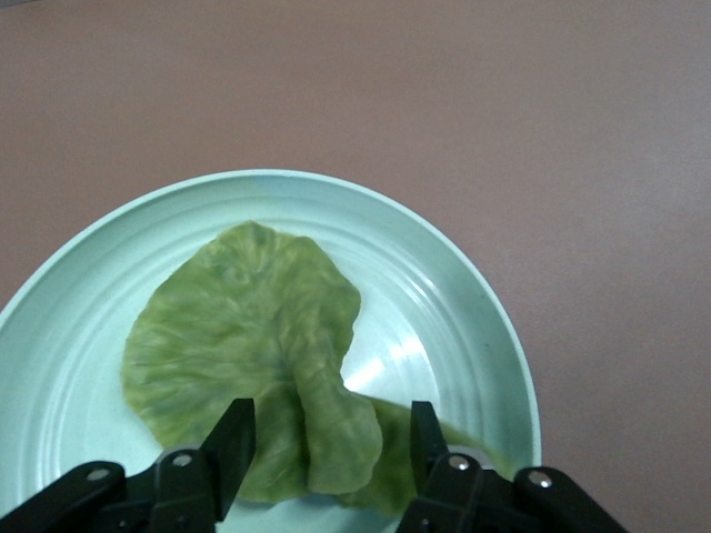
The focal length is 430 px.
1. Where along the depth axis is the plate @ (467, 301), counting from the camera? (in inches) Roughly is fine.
Approximately 7 inches
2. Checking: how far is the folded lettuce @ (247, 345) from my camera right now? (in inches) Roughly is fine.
Approximately 6 inches
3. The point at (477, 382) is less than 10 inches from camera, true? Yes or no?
Yes
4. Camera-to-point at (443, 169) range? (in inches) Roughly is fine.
Approximately 9 inches
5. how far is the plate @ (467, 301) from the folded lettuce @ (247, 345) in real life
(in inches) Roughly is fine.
Approximately 3 inches
